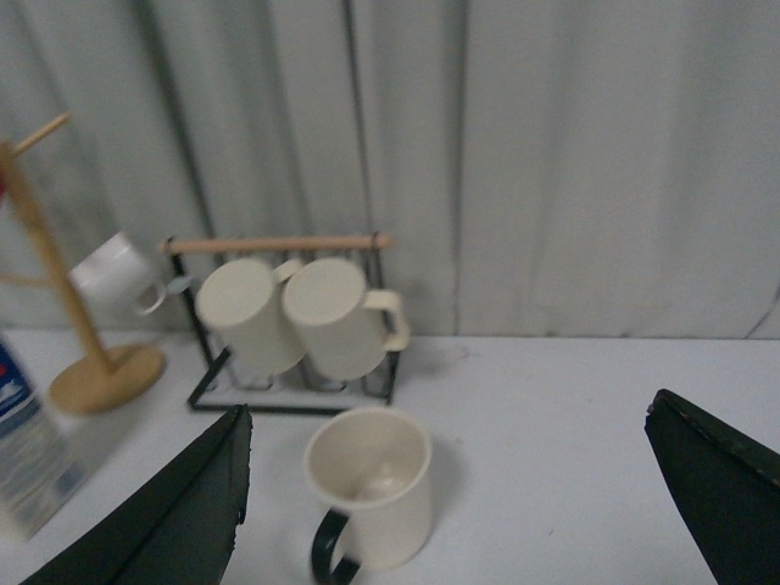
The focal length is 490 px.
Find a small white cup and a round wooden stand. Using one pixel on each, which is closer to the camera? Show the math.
Small white cup: at (237, 304), depth: about 42.5 cm
Round wooden stand: at (82, 390), depth: about 57.0 cm
Depths: 42.5 < 57.0
Closer to the camera: small white cup
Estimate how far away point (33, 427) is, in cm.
40.3
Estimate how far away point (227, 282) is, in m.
0.440
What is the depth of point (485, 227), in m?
0.514
